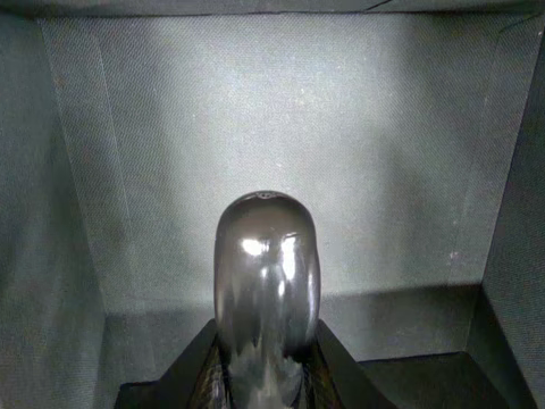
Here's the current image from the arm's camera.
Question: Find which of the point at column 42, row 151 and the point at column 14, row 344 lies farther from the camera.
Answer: point at column 42, row 151

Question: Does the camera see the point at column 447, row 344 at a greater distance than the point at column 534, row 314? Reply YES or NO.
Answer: YES

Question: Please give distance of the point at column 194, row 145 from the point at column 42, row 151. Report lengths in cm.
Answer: 5.4

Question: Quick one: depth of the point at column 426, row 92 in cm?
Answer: 15.2

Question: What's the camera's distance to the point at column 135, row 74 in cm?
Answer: 13.8

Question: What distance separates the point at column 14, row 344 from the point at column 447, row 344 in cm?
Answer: 20.5

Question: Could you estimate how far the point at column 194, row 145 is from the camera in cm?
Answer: 15.1

